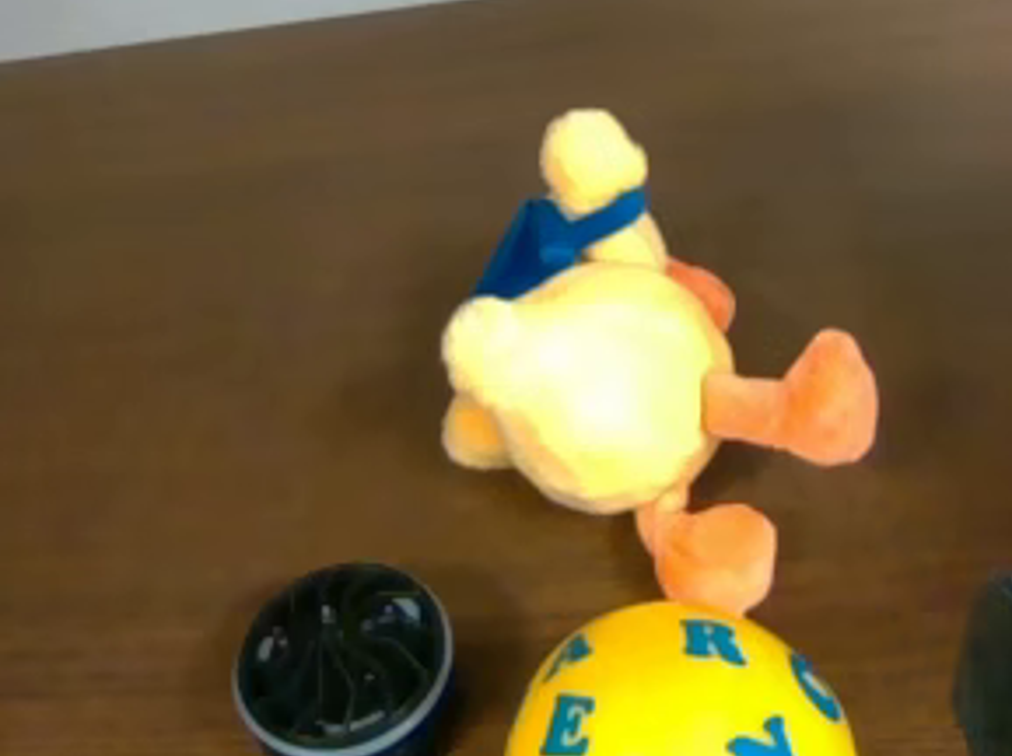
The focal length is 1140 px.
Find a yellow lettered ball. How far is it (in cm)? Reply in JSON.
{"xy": [684, 743], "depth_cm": 20.6}
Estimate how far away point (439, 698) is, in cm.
25.4
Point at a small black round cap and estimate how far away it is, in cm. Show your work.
Location: (344, 663)
Opposite edges: (232, 680), (453, 680)
Span in the image = 453 - 232 = 221 px
Actual span ≈ 5.2 cm
Depth = focal length · actual span / span in the image = 1140 · 5.2 / 221 = 26.8 cm
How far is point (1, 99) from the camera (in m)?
0.61
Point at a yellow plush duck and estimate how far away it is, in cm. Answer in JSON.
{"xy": [604, 362], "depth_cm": 28.7}
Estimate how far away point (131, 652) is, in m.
0.30
